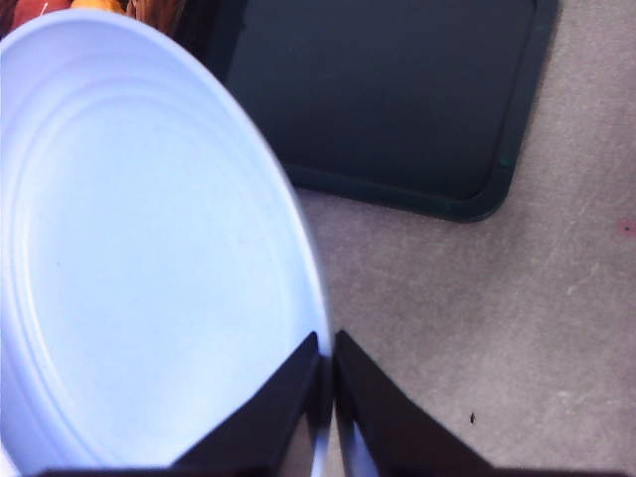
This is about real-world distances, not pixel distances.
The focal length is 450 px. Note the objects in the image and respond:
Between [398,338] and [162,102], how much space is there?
0.189 m

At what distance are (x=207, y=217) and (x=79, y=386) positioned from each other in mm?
99

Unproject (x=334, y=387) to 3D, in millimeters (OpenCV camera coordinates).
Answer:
(2, 36, 106)

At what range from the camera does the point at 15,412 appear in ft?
0.595

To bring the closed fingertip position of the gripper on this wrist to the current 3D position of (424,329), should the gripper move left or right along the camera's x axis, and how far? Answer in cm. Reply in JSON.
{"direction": "right", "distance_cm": 5.7}

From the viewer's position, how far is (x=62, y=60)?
14.3 cm

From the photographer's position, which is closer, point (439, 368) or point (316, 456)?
point (316, 456)

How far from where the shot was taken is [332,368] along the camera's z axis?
0.106 metres

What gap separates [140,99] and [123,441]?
0.129m

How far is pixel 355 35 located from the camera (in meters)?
0.310

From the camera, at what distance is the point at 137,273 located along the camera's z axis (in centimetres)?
16.4

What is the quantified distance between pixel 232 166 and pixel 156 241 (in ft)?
0.147

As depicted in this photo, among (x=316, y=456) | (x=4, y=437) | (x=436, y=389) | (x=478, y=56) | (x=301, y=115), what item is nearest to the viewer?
(x=316, y=456)

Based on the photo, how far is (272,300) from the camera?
0.140 meters

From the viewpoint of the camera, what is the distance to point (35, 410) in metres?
0.184

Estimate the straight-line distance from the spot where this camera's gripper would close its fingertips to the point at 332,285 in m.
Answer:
0.162

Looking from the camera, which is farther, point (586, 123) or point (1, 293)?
point (586, 123)

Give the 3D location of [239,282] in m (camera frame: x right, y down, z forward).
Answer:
(-0.028, 0.015, 0.145)

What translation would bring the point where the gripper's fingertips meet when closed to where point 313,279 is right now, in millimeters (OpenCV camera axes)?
(-4, -19, -17)

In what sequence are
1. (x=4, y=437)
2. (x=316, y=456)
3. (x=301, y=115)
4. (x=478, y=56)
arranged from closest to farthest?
(x=316, y=456) → (x=4, y=437) → (x=478, y=56) → (x=301, y=115)

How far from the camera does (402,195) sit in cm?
27.7

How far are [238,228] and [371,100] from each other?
0.190m

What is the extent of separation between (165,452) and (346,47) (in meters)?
0.266

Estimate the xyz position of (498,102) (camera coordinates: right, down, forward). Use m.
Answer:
(0.104, -0.081, 0.273)

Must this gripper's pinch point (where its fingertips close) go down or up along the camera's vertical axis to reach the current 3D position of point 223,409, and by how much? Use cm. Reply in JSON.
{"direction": "down", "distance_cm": 2.9}

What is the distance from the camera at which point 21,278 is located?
18.7 centimetres

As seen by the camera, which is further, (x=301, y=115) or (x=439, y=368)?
(x=301, y=115)
